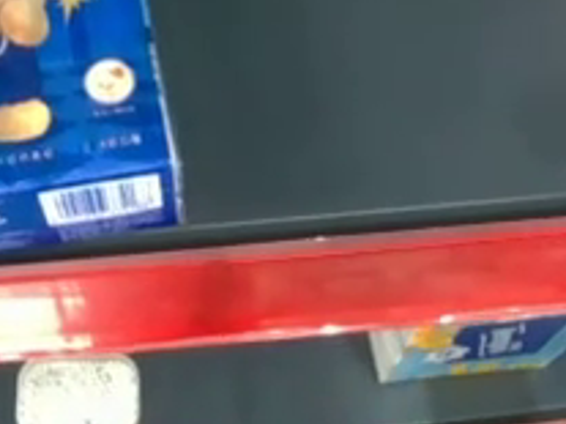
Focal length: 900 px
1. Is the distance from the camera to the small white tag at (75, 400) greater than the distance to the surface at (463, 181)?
Yes.
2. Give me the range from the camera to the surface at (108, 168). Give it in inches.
Its depth is about 10 inches.
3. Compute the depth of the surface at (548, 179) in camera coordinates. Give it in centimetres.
Its depth is about 33 centimetres.
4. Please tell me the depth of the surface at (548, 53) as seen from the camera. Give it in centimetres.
It's 35 centimetres away.
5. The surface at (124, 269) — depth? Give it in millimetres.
299 millimetres from the camera.
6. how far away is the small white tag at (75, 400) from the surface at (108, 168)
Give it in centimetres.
Approximately 38 centimetres.
